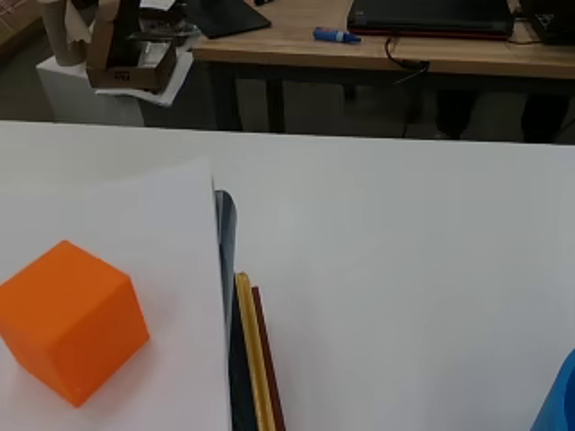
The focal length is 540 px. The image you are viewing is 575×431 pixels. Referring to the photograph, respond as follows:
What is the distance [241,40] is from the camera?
1.270 m

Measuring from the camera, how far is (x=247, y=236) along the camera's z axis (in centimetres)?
60.4

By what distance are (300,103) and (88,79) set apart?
3.863 feet

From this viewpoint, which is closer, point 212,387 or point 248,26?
point 212,387

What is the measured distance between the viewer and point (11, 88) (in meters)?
2.747

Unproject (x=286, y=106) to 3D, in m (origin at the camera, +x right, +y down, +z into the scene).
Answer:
(-0.016, -0.502, 2.510)

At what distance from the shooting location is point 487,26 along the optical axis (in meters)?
1.194

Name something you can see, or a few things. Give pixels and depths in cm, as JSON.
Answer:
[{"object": "cube", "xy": [70, 318], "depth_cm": 24.8}, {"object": "sheet", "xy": [169, 270], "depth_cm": 32.7}]

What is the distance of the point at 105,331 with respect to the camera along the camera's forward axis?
0.863 feet

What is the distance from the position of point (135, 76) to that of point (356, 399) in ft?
4.210

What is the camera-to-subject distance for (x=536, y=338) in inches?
19.27

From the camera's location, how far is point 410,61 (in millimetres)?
1164

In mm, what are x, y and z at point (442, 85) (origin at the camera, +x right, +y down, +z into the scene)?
(332, -284, 1193)

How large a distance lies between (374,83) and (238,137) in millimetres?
566

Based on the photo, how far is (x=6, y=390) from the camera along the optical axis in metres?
0.278

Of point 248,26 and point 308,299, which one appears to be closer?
point 308,299

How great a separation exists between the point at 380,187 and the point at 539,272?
198 millimetres

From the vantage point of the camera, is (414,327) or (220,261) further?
(414,327)
